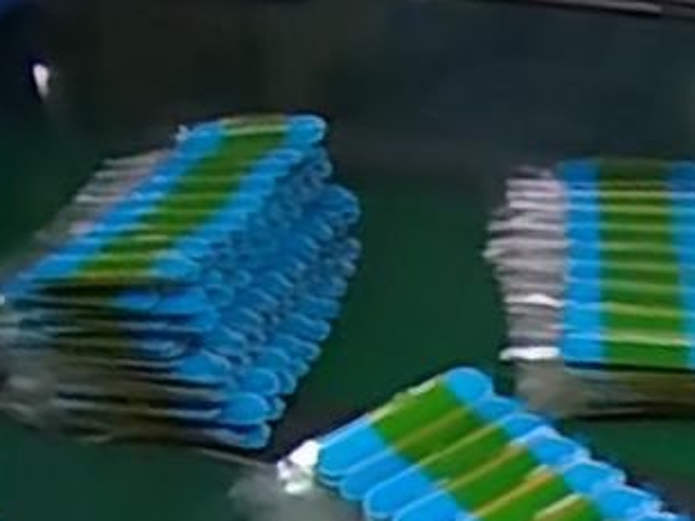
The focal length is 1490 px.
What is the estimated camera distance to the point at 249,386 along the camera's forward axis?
0.518 meters

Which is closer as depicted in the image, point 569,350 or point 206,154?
point 569,350

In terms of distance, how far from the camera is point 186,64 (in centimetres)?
129.3

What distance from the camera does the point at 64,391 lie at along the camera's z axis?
521mm

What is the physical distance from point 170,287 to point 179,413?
4.3 centimetres

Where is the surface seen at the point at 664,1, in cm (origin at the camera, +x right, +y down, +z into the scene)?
(18.3, -15.0, 84.8)

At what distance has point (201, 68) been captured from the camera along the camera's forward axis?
4.278 ft

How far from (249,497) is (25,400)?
0.353 feet

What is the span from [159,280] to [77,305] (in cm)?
3.2

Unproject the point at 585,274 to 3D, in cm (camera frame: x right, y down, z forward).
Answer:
(8.8, 0.5, 54.9)

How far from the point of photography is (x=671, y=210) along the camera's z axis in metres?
0.600

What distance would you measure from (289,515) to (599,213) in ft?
0.683

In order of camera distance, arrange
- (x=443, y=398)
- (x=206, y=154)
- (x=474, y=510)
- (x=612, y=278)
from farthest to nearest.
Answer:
1. (x=206, y=154)
2. (x=612, y=278)
3. (x=443, y=398)
4. (x=474, y=510)

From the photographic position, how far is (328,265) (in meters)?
0.593

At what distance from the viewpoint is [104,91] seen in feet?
4.081

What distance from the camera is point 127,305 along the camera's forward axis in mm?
508

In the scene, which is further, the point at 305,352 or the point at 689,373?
the point at 305,352

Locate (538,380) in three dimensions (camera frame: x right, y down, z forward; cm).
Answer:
(6.8, 4.3, 52.9)

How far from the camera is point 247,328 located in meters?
0.524

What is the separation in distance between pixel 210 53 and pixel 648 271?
810mm

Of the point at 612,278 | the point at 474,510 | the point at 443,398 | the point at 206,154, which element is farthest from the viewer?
the point at 206,154

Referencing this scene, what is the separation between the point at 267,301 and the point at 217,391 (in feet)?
0.168

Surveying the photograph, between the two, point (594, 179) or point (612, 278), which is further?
point (594, 179)
